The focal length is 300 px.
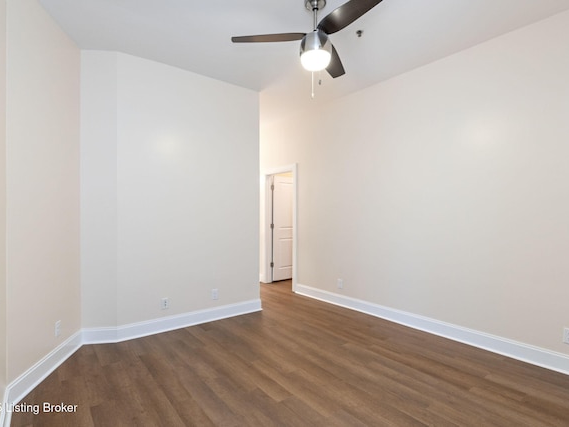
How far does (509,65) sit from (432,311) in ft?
8.39

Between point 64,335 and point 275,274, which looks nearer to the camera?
point 64,335

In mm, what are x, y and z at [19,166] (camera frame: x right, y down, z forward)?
(-1942, -344, 2214)

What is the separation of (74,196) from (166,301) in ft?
4.71

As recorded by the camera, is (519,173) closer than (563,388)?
No

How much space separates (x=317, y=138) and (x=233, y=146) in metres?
1.45

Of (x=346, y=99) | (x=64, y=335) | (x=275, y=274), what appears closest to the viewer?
(x=64, y=335)

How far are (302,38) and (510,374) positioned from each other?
313 centimetres

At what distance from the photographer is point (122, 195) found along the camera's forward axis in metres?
3.13

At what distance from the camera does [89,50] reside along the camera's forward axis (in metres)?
3.02

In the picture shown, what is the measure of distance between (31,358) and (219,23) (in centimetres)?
311

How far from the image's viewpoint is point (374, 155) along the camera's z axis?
12.9ft

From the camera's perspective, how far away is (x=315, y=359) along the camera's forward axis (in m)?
2.72

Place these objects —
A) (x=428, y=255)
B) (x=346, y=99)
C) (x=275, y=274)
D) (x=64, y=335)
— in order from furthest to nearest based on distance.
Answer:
(x=275, y=274) → (x=346, y=99) → (x=428, y=255) → (x=64, y=335)

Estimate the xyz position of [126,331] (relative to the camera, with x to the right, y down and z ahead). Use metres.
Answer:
(-1.64, 1.23, 3.14)

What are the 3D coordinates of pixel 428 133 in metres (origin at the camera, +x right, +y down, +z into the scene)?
(1.62, -0.90, 3.40)

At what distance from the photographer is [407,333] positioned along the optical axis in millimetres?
3328

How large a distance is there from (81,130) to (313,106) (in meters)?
3.10

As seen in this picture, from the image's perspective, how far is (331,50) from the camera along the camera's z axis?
220cm

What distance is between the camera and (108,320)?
121 inches

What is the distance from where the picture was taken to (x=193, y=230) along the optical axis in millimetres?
3596

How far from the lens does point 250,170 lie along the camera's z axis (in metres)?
4.08

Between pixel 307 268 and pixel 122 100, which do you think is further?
pixel 307 268
